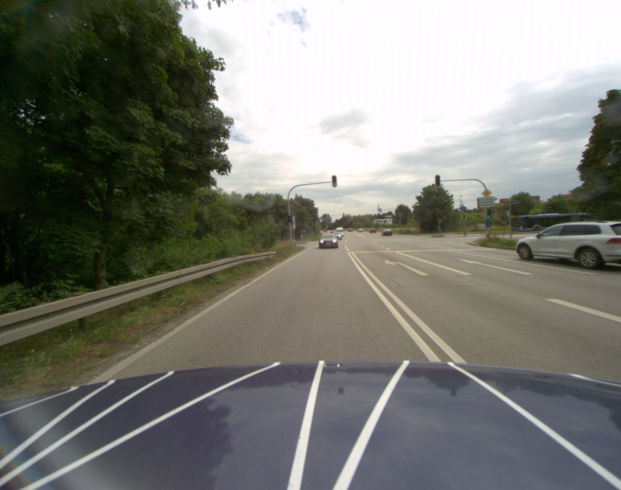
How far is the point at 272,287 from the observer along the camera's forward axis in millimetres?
7928

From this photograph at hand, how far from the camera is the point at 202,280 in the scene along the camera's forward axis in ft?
22.2

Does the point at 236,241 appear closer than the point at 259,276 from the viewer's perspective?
No

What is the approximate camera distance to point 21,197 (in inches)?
299

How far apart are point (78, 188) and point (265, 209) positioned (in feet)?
149

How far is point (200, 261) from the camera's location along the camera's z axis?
36.8 feet

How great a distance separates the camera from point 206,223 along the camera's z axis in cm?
2188

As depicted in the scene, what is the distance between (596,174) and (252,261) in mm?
24559

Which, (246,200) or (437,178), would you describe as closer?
(437,178)

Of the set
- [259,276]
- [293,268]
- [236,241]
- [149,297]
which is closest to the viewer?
[149,297]

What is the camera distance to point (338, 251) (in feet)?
71.3

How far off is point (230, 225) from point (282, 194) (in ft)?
134

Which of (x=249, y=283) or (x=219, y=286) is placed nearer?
(x=219, y=286)

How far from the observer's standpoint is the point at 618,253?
737 cm

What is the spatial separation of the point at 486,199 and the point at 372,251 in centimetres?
1102

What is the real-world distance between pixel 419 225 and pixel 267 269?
54.2 meters

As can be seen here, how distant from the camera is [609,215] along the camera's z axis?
16977 millimetres

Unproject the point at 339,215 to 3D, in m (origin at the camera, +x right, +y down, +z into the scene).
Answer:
(6.94, -7.09, 59.06)

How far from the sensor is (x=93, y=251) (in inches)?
257

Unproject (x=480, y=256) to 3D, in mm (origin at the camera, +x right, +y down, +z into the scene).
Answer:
(9961, 655, 14276)

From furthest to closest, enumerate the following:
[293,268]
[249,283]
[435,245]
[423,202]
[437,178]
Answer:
[423,202] → [435,245] → [437,178] → [293,268] → [249,283]

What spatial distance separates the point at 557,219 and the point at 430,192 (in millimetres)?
22160

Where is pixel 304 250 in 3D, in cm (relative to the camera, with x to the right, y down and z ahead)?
(-50, 48, 2249)
